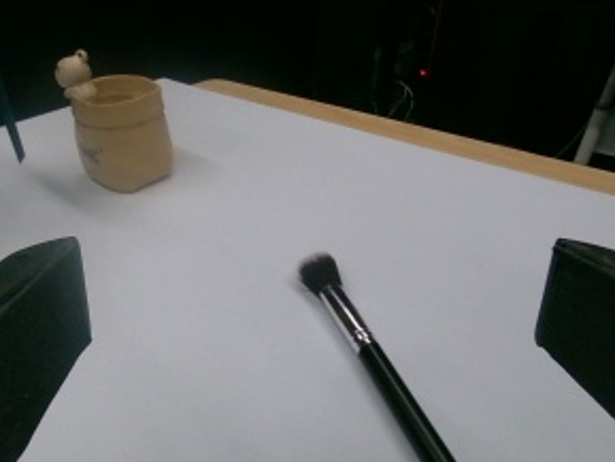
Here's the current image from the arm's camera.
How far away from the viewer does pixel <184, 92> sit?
23.6 inches.
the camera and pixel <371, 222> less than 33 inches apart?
Yes.
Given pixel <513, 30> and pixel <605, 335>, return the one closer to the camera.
Pixel <605, 335>.
